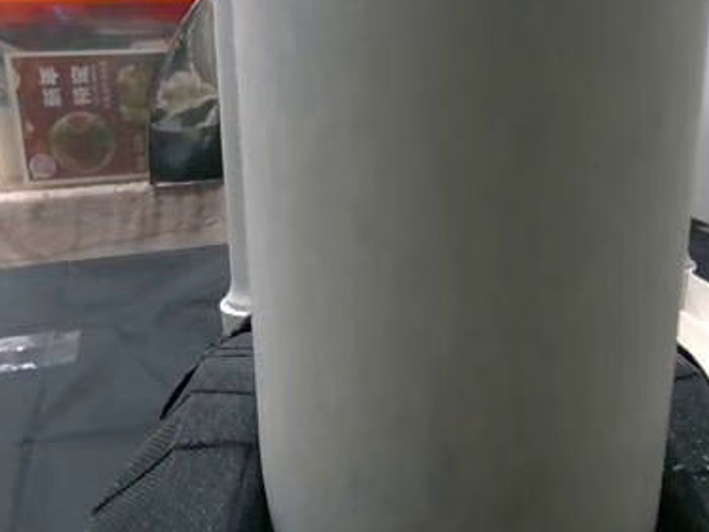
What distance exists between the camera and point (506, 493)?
0.055 meters

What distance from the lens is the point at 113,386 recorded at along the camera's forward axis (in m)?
0.526

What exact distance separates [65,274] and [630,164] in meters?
0.743

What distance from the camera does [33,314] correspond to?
0.646 m

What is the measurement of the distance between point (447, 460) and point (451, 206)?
0.018 meters

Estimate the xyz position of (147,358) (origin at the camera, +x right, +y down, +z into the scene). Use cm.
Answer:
(-15.2, 6.7, 56.4)

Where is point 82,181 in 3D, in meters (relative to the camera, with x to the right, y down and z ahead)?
(-0.393, -0.123, 1.107)

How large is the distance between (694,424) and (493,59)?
3.8cm

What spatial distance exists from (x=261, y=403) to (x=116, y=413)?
1.519 ft

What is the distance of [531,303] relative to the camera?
55 mm

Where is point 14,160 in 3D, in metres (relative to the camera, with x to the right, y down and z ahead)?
(-0.486, -0.151, 1.092)

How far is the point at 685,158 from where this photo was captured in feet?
0.205

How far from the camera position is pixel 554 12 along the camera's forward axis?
2.15 inches

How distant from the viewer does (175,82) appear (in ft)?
3.599

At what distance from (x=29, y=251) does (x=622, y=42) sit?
1129 mm

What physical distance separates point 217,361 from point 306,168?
31 mm

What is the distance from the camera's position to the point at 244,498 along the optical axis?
6.2cm

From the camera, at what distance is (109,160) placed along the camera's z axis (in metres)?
1.106
